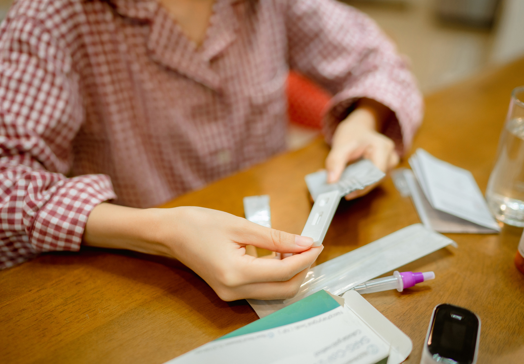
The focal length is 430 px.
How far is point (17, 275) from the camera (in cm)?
36.4
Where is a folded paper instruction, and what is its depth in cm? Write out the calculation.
Location: (446, 195)
Endpoints: (409, 163), (494, 232)
Apparent size = sqrt((494 - 409)^2 + (232 - 163)^2) = 109 px
True size ≈ 11.1 cm
Depth = focal length * true size / apparent size = 430 * 11.1 / 109 = 43.8 cm
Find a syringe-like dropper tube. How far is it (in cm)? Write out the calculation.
Location: (394, 282)
Endpoints: (352, 288), (434, 274)
Apparent size = sqrt((434 - 352)^2 + (288 - 274)^2) = 83 px
True size ≈ 6.6 cm
Depth = focal length * true size / apparent size = 430 * 6.6 / 83 = 34.2 cm
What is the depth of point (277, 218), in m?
0.42
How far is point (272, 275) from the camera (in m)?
0.31
